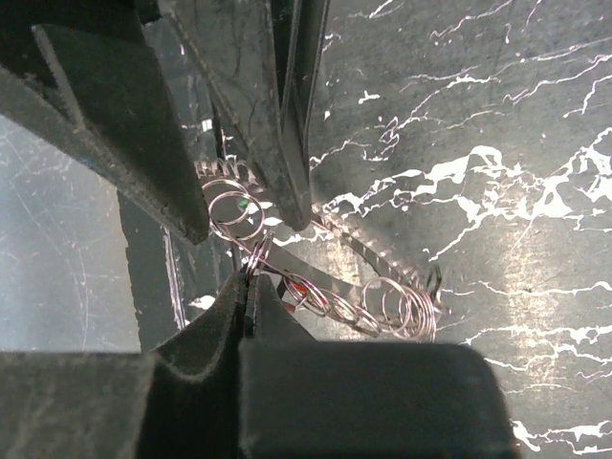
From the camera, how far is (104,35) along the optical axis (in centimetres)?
10.5

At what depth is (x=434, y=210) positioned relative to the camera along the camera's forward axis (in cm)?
31.9

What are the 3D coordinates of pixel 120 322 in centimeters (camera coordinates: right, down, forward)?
(-19.1, 9.6, 41.2)

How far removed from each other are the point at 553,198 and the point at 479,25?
0.133 metres

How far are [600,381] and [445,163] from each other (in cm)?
17.9

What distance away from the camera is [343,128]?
1.109 feet

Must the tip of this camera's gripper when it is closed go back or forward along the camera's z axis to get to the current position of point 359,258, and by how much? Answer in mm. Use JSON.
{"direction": "forward", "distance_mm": 189}

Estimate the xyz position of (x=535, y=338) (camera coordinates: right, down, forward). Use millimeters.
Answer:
(160, 77, 301)

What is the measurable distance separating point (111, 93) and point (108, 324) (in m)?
0.377

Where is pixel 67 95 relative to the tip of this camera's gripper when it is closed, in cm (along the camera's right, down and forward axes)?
(-3.4, -5.0, -5.8)

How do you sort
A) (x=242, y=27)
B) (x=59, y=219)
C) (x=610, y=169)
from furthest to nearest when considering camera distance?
(x=59, y=219), (x=610, y=169), (x=242, y=27)

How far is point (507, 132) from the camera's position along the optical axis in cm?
30.3

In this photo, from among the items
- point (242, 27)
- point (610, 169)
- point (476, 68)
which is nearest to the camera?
point (242, 27)

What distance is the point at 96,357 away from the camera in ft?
0.106

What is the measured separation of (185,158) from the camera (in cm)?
13.5

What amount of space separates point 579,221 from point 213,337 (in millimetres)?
290

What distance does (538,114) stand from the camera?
0.297 metres

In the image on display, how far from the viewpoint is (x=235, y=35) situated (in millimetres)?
81

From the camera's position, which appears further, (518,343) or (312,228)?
(312,228)

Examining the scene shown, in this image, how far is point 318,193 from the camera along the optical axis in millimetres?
346

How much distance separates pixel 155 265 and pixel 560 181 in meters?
0.343

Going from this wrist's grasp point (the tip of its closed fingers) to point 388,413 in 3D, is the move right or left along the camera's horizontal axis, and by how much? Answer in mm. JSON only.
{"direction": "right", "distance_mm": 27}

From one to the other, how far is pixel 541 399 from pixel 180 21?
1.091ft

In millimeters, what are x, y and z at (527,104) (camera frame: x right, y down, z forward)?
(152, -86, 299)

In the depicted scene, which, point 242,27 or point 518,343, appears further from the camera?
point 518,343

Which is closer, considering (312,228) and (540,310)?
(540,310)

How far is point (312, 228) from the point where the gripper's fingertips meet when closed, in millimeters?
204
